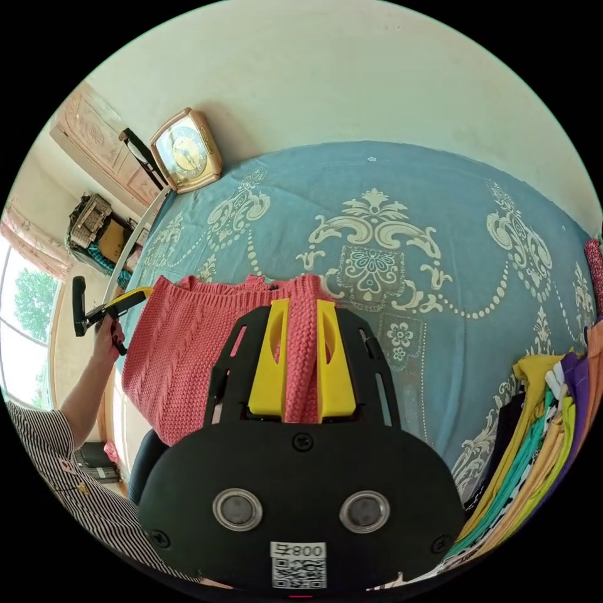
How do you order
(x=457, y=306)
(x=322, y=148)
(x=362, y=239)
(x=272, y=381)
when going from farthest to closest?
(x=322, y=148)
(x=362, y=239)
(x=457, y=306)
(x=272, y=381)

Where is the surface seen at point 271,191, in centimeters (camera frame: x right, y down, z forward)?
(-7.8, -27.9, 37.1)

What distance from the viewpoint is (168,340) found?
0.275 meters

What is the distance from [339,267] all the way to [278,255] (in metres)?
0.113

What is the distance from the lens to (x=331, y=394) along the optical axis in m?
0.064

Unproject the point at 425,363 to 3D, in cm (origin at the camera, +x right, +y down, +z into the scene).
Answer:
(15.1, 7.2, 17.9)

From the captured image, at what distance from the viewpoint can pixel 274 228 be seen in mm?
326

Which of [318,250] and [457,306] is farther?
[318,250]

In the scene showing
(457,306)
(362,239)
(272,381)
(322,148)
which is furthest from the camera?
(322,148)

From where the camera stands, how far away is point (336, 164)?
336 mm

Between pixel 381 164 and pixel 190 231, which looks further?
pixel 190 231

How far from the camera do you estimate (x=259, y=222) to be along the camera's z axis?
347mm

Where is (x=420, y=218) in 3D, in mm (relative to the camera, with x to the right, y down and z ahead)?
(199, -148, 238)

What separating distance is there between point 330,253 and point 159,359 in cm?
36.8

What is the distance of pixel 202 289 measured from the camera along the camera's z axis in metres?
0.317

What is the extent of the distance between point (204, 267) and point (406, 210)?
0.432 metres

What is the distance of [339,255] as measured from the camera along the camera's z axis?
10.43 inches

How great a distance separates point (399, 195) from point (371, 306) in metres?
0.230

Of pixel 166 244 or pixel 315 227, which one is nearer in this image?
pixel 315 227

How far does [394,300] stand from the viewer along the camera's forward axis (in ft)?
0.715

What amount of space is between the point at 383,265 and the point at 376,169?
247 millimetres

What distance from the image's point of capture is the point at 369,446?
0.042 meters

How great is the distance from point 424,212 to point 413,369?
0.259 meters
